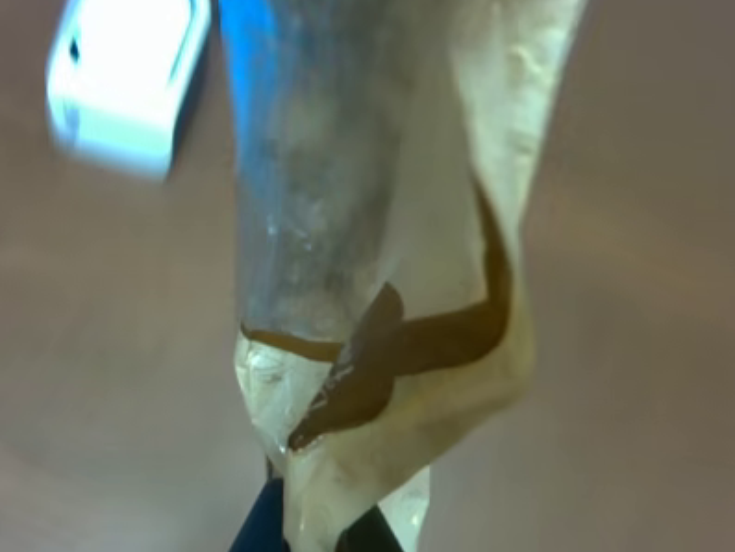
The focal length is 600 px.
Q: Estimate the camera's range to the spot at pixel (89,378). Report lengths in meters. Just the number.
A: 0.374
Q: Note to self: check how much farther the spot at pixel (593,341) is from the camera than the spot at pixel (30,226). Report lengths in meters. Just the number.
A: 0.069
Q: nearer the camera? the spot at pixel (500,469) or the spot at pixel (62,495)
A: spot at pixel (62,495)
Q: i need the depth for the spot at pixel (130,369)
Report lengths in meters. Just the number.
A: 0.382
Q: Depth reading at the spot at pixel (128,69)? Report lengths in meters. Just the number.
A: 0.402
